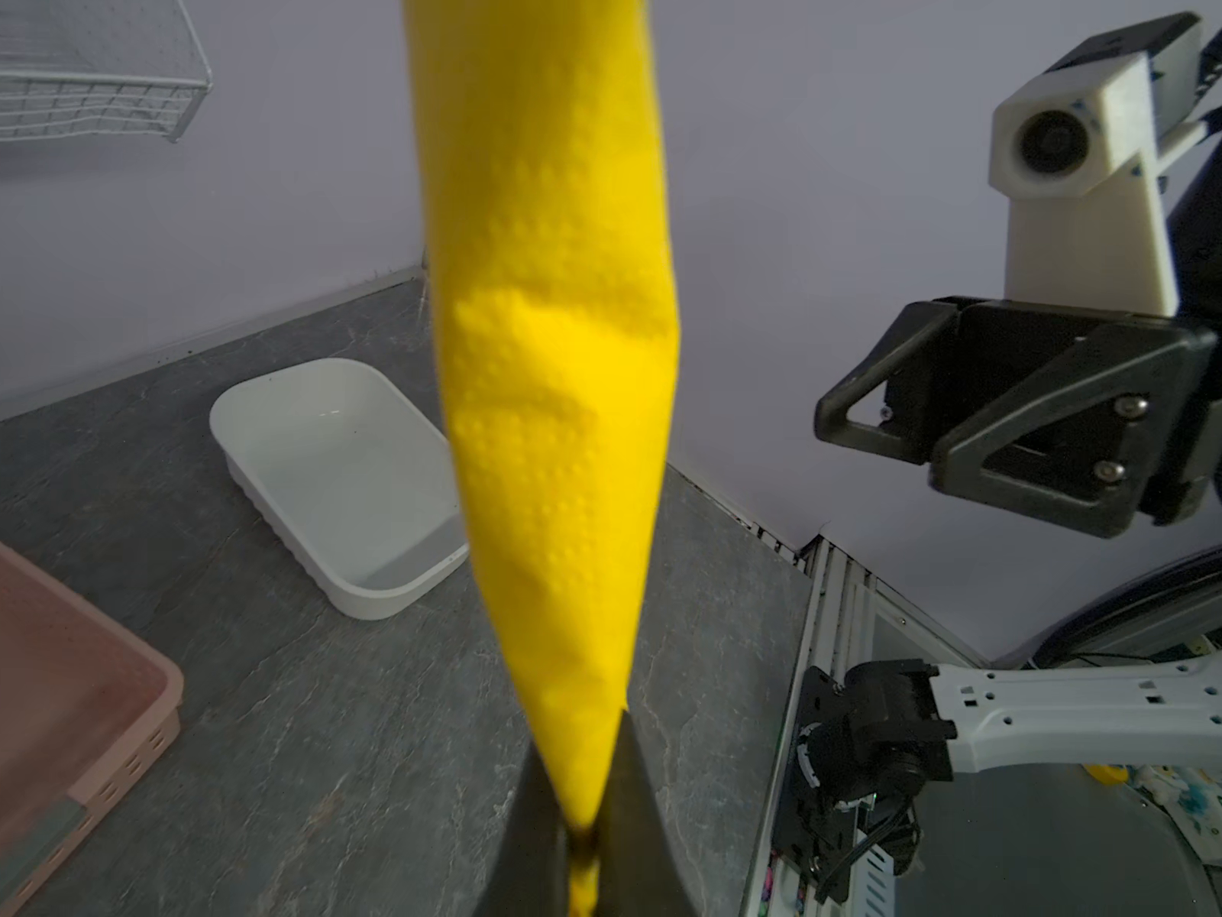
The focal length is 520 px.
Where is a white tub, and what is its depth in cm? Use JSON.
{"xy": [336, 453], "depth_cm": 53.1}
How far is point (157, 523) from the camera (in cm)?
42.5
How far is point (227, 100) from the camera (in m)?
0.477
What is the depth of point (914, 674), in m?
0.431
